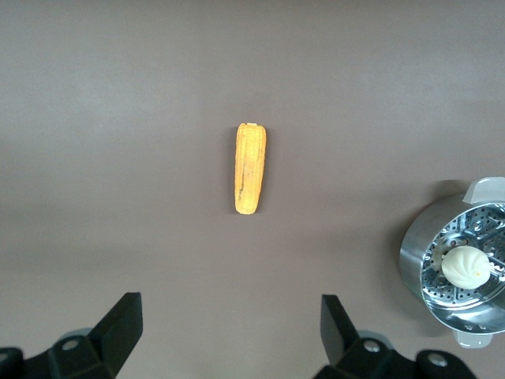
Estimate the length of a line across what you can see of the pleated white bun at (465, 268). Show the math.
Real span: about 7.9 cm
Opposite edges: (465, 245), (465, 289)
Span in the image = 289 - 245 = 44 px
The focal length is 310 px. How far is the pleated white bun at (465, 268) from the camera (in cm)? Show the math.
Depth = focal length * real span / span in the image = 310 * 7.9 / 44 = 55.7 cm
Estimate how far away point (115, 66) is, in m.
0.516
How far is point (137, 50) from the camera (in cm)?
51.2
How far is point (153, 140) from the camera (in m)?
0.540
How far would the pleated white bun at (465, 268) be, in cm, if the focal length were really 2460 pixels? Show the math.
Depth = focal length * real span / span in the image = 2460 * 7.9 / 44 = 441.7 cm
